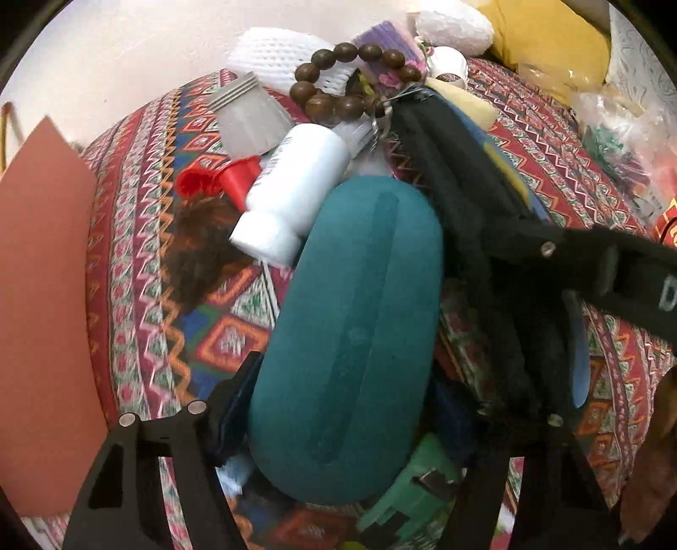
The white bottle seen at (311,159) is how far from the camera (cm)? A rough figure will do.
Estimated at 13 cm.
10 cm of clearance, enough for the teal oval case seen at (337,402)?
Yep.
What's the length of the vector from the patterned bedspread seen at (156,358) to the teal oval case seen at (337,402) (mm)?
Close to 129 mm.
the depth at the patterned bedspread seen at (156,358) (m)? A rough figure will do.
Looks like 0.13 m.
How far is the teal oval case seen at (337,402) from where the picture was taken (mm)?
79 mm.
